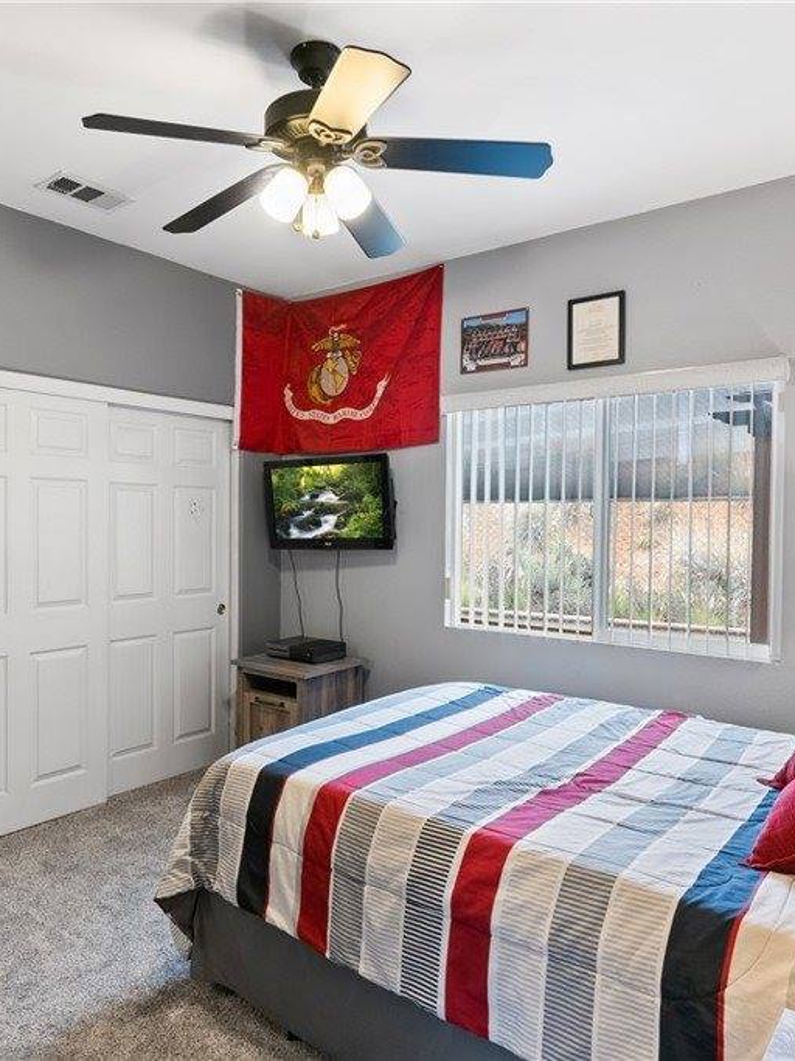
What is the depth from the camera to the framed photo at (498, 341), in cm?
372.7
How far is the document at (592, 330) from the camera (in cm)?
340.0
